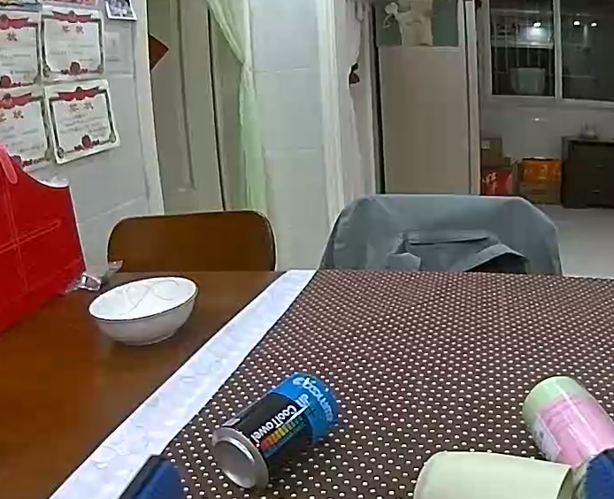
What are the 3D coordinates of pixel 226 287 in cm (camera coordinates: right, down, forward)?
(-14.4, 6.5, 96.6)

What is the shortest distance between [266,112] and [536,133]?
10.742 feet

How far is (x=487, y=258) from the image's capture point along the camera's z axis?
1082 mm

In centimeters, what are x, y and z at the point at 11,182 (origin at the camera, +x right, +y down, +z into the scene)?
(-53.9, -13.3, 88.3)

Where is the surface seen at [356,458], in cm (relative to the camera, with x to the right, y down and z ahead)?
(4.3, 19.1, 47.0)

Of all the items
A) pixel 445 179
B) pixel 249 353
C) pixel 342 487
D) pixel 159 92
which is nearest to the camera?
pixel 342 487

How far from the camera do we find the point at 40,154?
48.99 inches

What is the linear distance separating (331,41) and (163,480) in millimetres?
2562

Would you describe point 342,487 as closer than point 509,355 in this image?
Yes

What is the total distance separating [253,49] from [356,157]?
853 mm

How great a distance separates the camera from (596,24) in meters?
4.30

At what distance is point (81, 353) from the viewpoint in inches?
29.74

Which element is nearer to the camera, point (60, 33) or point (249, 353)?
point (249, 353)

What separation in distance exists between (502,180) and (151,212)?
3.79 m

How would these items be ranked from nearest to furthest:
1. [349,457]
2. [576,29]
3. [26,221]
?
[349,457] < [26,221] < [576,29]

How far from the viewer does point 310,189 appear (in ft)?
8.62

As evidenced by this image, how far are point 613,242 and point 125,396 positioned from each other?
3648mm

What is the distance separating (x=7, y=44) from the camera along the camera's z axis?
1096mm

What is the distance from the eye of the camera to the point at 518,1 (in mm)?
4507

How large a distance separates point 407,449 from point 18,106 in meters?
1.18

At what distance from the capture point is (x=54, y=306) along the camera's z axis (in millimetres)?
973

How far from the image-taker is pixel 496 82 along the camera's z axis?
4.80 metres

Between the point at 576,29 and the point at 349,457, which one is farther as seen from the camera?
the point at 576,29
